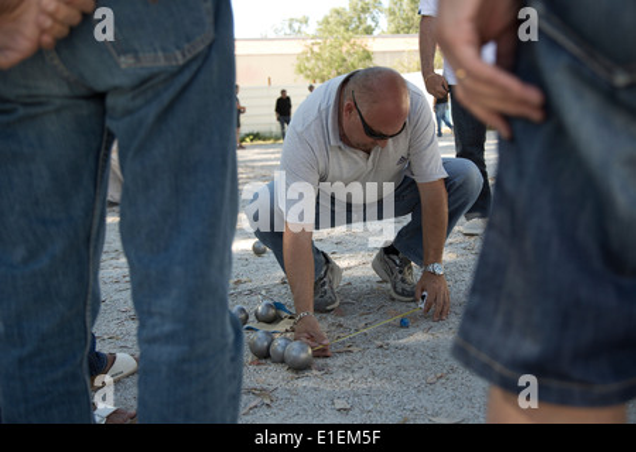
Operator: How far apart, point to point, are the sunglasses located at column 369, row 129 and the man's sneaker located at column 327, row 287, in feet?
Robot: 1.6 feet
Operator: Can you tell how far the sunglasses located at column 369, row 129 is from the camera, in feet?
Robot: 7.7 feet
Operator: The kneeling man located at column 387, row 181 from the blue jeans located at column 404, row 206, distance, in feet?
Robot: 0.4 feet
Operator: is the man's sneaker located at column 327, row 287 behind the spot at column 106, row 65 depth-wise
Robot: yes
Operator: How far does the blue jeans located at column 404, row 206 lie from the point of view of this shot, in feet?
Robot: 8.8 feet
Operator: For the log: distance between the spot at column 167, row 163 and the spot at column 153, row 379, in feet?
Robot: 1.1 feet
